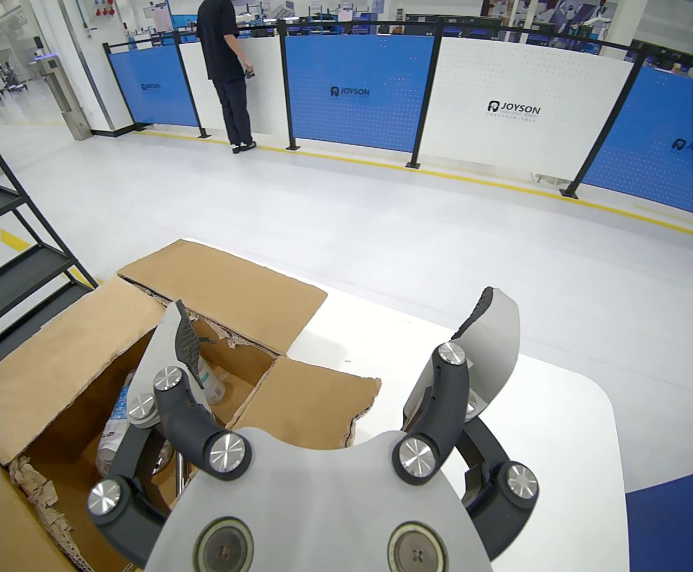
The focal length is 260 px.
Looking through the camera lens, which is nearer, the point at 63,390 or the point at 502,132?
the point at 63,390

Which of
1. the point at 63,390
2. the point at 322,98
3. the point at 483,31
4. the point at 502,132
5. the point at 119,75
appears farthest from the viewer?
the point at 119,75

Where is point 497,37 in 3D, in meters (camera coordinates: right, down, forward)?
(1.314, -1.862, 1.745)

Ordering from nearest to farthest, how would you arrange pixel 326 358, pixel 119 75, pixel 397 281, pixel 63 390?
pixel 63 390 → pixel 326 358 → pixel 397 281 → pixel 119 75

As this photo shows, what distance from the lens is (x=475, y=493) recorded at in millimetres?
71

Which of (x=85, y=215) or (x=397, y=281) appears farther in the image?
(x=85, y=215)

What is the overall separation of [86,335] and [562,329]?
68.53 inches

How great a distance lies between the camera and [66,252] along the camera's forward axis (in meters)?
1.179

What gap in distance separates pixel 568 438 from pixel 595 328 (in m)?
1.323

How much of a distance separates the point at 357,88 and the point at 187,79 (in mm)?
2076

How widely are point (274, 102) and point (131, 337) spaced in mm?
3096

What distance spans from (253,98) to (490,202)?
2.614 metres

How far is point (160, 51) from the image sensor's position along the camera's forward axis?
9.207ft

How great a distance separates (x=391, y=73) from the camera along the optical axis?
211.6 cm

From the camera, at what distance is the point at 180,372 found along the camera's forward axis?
0.083 meters

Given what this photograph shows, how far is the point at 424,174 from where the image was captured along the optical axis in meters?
2.386

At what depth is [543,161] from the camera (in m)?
2.071

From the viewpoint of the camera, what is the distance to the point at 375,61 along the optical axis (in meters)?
2.100

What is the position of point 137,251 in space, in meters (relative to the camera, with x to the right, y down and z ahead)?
(-1.256, -0.209, 1.742)

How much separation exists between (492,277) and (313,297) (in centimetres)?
149.7

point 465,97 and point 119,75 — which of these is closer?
point 465,97

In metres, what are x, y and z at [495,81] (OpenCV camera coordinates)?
(1.344, -1.583, 1.863)

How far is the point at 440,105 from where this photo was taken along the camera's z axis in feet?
6.971
